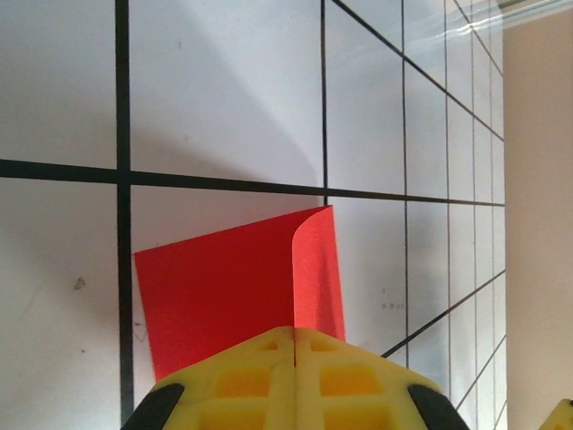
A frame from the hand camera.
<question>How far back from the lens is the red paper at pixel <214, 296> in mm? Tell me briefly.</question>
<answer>Roughly 104 millimeters from the viewpoint.</answer>
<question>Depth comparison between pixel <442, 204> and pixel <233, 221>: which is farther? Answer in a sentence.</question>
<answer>The more distant is pixel <442, 204>.</answer>
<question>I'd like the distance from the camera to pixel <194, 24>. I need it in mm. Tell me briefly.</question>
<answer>Close to 118 millimeters.</answer>
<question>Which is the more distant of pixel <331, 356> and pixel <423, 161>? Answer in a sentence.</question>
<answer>I think pixel <423, 161>.</answer>
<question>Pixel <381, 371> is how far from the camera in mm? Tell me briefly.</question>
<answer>Looks like 69 millimeters.</answer>
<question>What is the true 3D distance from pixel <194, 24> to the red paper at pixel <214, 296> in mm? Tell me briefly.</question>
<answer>Roughly 88 millimeters in a straight line.</answer>
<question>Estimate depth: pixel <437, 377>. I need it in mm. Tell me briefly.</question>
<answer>301 millimeters.</answer>
